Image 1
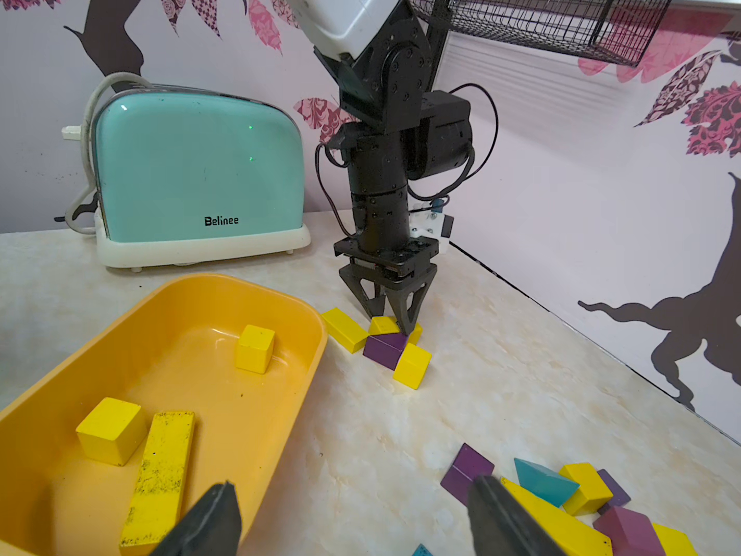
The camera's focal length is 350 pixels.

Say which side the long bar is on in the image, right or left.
right
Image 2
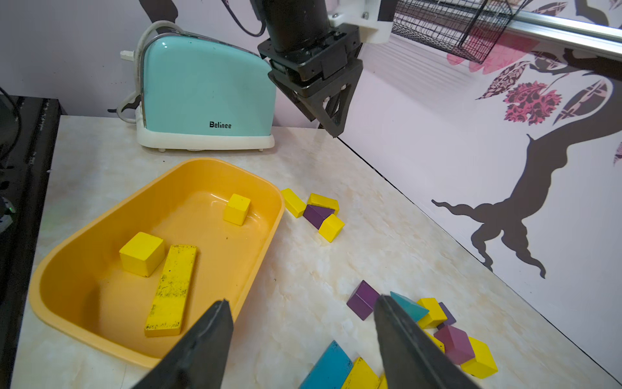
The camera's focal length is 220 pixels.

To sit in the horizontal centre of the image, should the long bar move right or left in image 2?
right
